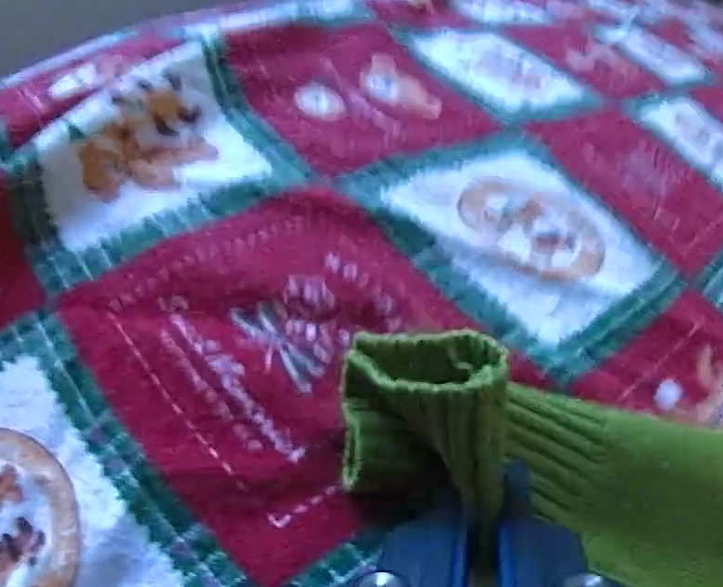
Q1. How far away does point (588, 215) sit from the point where this was shot? Answer in inches.
A1. 8.1 in.

Q2. Give me the range from the camera to point (223, 315). Answer in inches.
A2. 5.8 in.

Q3. Report the point-to-point distance between point (223, 315) and point (669, 89). Answer in inches.
A3. 13.0 in.

Q4. Check whether point (34, 334) lies at a greater depth than point (669, 89). True or false?
A4. False.

Q5. Point (34, 334) from point (152, 446), distance? Answer in inches.
A5. 1.9 in.

